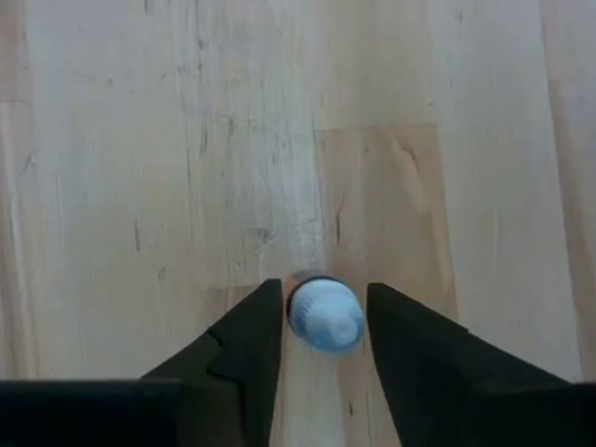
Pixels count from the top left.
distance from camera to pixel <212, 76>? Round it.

13 cm

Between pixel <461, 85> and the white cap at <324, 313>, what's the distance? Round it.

10 cm

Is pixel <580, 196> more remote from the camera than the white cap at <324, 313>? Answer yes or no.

yes

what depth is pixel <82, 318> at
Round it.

12 cm

